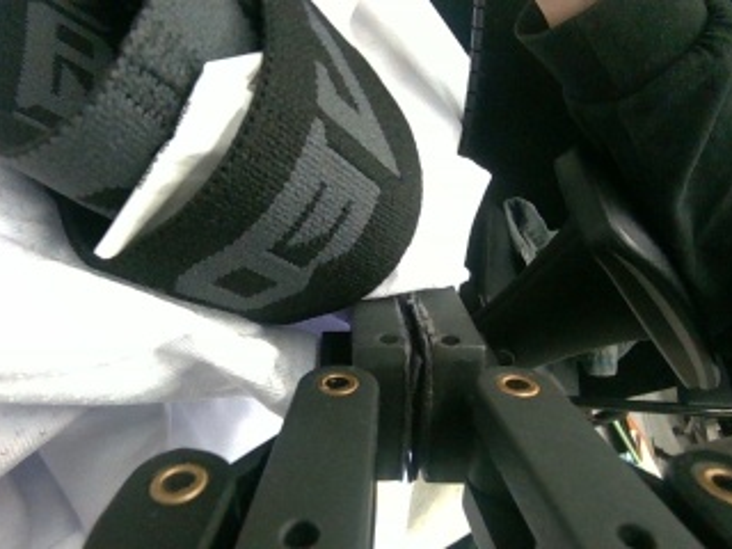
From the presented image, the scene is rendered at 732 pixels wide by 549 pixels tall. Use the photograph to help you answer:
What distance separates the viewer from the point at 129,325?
0.249 ft

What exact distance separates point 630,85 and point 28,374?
27.9 centimetres

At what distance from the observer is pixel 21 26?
73 mm

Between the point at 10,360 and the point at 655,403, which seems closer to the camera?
the point at 10,360

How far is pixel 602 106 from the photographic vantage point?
26.6 centimetres

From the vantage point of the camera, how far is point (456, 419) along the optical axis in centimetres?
8.2

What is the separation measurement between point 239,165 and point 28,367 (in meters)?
0.040

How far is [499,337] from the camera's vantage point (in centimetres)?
40.2

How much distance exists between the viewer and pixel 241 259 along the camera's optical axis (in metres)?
0.079

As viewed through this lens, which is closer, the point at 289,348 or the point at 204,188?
the point at 204,188

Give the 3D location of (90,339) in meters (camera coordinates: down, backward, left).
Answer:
(0.010, -0.072, 0.041)

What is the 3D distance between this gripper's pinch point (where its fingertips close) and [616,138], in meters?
0.226

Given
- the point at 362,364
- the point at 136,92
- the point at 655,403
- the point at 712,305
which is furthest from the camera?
the point at 655,403

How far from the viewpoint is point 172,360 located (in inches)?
3.27

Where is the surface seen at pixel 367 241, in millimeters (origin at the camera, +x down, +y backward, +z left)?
(-6, -89, 0)

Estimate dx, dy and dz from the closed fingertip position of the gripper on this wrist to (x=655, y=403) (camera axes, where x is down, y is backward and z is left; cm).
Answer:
(22.2, -77.8, -50.8)

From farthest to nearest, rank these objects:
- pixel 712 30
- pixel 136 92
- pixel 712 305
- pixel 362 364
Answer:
pixel 712 305 > pixel 712 30 > pixel 362 364 > pixel 136 92

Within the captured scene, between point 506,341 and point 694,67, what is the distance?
0.227 metres

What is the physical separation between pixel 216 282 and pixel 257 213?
15mm

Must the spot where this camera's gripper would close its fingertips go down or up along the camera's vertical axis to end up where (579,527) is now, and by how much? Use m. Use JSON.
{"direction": "down", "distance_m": 0.017}

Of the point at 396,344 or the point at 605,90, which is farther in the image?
the point at 605,90

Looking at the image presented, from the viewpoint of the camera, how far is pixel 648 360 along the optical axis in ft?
3.104

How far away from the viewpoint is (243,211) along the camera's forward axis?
0.072m

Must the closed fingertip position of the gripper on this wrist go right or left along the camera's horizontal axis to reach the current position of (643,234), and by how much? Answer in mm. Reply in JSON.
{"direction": "right", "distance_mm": 157}

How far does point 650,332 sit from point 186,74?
360mm

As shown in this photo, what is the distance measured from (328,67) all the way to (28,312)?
5.6 centimetres

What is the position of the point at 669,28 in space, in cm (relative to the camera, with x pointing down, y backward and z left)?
(-11.6, -23.5, -14.2)
